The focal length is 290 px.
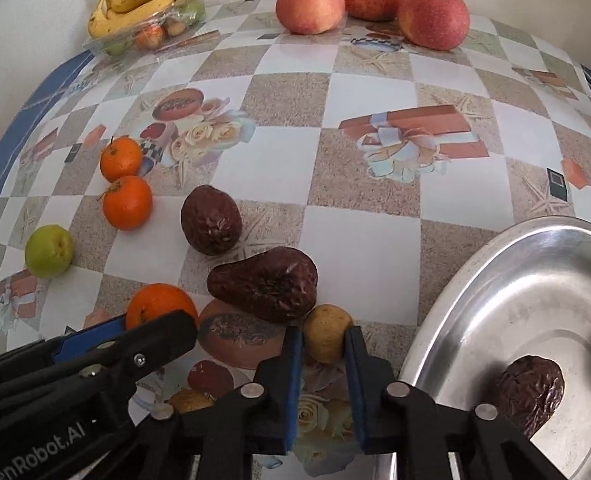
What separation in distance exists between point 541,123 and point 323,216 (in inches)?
8.29

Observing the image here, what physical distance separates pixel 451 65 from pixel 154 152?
0.896ft

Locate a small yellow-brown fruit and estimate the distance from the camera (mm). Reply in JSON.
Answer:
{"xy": [327, 331], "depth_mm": 121}

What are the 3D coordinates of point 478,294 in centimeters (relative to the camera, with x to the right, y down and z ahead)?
(8.7, 2.5, 11.8)

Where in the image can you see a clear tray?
(150, 36)

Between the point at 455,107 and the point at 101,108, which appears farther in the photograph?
the point at 101,108

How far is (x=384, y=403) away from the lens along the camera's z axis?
7.1cm

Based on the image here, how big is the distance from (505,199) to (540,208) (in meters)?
0.03

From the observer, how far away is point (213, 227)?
140 millimetres

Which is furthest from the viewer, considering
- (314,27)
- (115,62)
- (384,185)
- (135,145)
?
(115,62)

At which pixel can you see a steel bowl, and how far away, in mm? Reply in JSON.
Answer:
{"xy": [488, 295], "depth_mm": 123}

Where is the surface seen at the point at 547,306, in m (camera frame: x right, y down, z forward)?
(0.148, 0.037, 0.121)

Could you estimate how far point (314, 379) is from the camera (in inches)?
5.12

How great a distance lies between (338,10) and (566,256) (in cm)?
29.5

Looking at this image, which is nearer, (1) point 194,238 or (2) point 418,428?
(2) point 418,428

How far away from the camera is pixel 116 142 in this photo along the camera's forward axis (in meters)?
0.18

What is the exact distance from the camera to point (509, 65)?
22.2 cm

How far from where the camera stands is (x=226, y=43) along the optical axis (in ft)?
0.88

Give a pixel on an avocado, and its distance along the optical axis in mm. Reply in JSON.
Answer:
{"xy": [530, 392], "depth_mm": 85}

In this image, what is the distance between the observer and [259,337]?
142 mm

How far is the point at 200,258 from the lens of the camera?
0.540 ft
